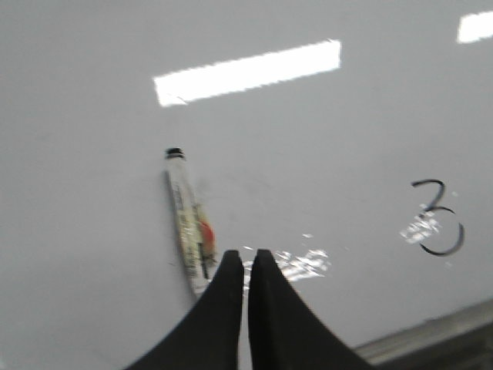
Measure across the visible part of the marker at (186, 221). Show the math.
True span: about 2.6 cm
Edges: (176, 224), (206, 218)
Apparent span = sqrt((206 - 176)^2 + (224 - 218)^2) = 31 px
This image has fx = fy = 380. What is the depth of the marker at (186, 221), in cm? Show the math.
Distance from the camera = focal length * true span / apparent span = 380 * 2.6 / 31 = 31.9 cm
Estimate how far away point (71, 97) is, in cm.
33.7
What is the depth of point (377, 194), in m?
0.36
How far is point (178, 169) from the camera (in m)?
0.34
